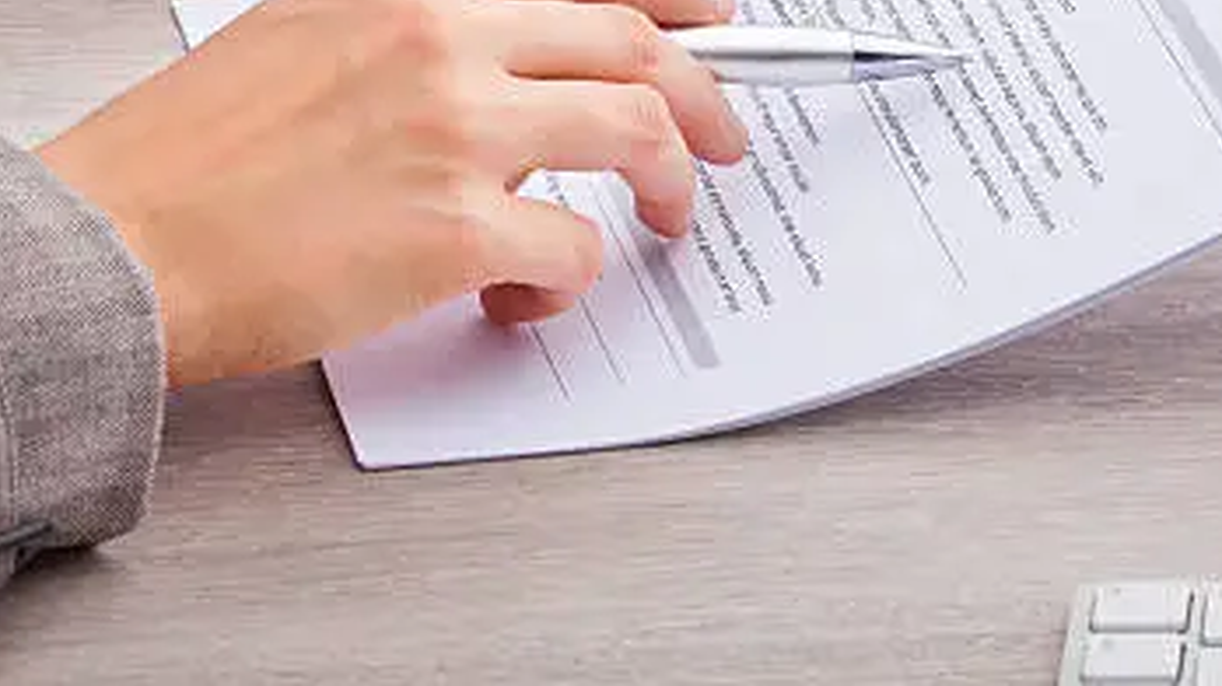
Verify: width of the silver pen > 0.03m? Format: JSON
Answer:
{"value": false}
